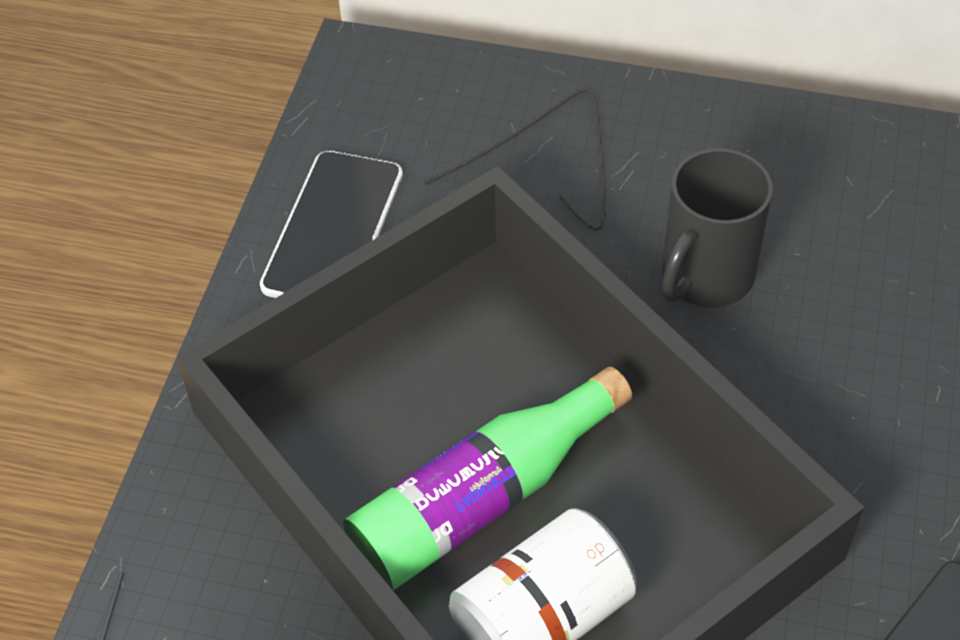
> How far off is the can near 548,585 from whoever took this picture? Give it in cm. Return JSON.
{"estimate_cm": 100.3}
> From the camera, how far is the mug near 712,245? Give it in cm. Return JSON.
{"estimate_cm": 117.0}
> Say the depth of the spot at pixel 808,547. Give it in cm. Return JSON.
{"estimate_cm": 101.7}
